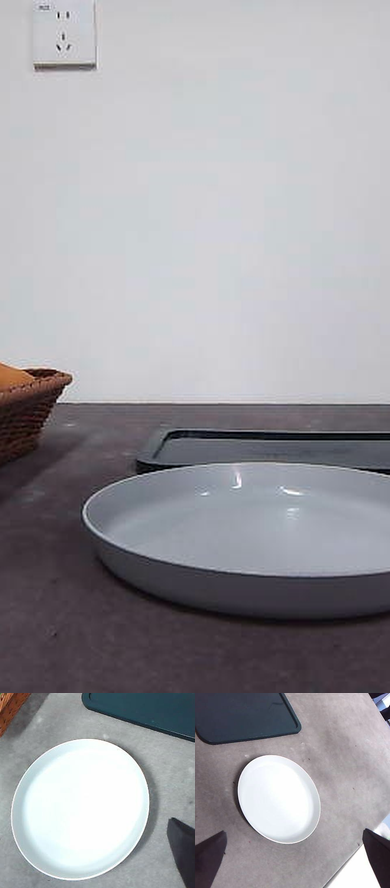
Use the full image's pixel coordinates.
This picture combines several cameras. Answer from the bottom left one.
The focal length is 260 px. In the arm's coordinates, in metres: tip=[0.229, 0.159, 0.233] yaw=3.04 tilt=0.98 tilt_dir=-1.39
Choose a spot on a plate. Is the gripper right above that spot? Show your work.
Plate: pixel (80, 806)
Spot straight below the gripper: (145, 885)
Gap right in the picture: about -0.069 m
Gap up in the picture: about 0.095 m
Picture right, in the arm's axes = (cos(yaw), sin(yaw)) = (cos(3.04), sin(3.04)) = (-0.995, 0.101)
Picture up, in the arm's axes = (-sin(yaw), cos(yaw)) = (-0.101, -0.995)
Move = gap right * picture right + gap up * picture up = -0.069 * (-0.995, 0.101) + 0.095 * (-0.101, -0.995) = (0.059, -0.101) m
Goal = tip + move = (0.229, 0.159) + (0.059, -0.101) = (0.288, 0.058) m
Distance to move = sqrt(0.059^2 + (-0.101)^2) = 0.117 m
Lined up (within 0.02 m)? 0.117 >= 0.02, so no
